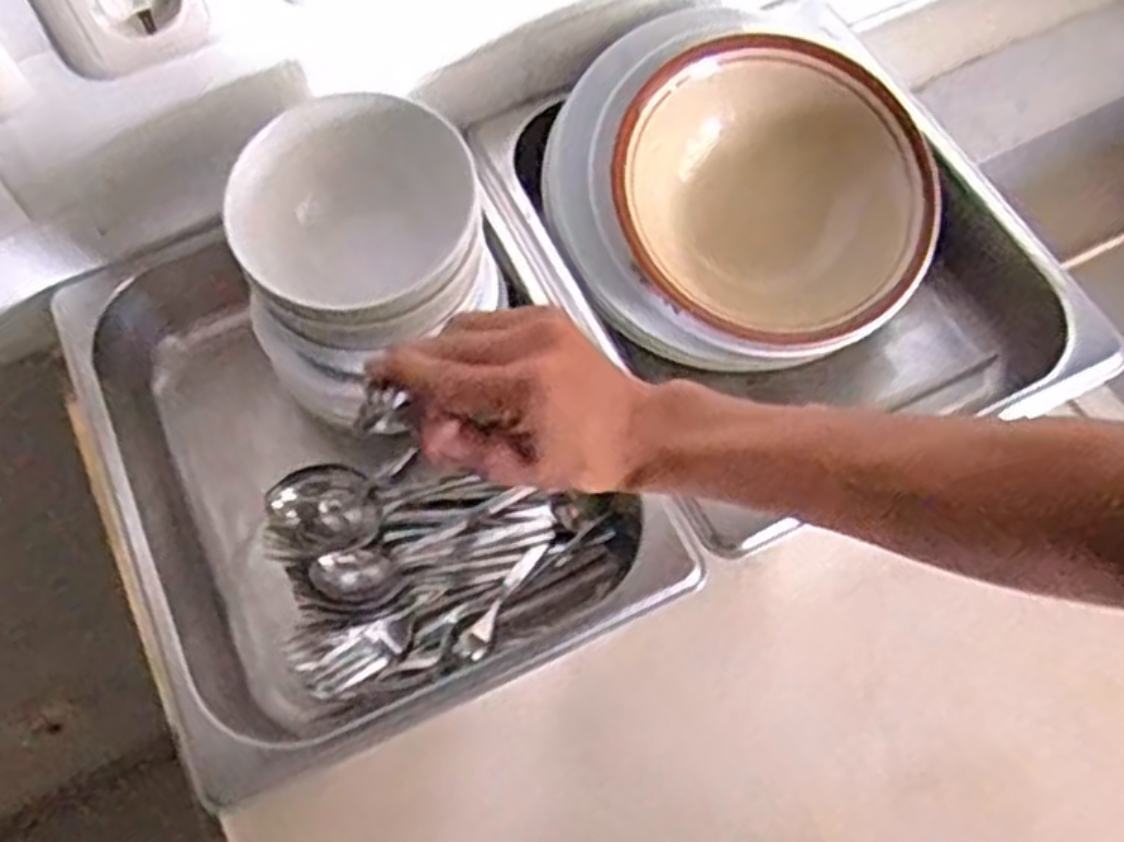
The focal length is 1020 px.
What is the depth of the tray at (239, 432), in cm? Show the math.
Opposite edges: (177, 744), (673, 513)
True size ~ 31.2 cm
Size in the image = sqrt((673 - 177)**2 + (744 - 513)**2) = 547 px
Distance = focal length * true size / size in the image = 1020 * 31.2 / 547 = 58.2 cm
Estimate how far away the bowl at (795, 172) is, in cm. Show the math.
Opposite edges: (611, 190), (939, 190)
True size ~ 18.3 cm
Size in the image = 939 - 611 = 328 px
Distance = focal length * true size / size in the image = 1020 * 18.3 / 328 = 56.9 cm
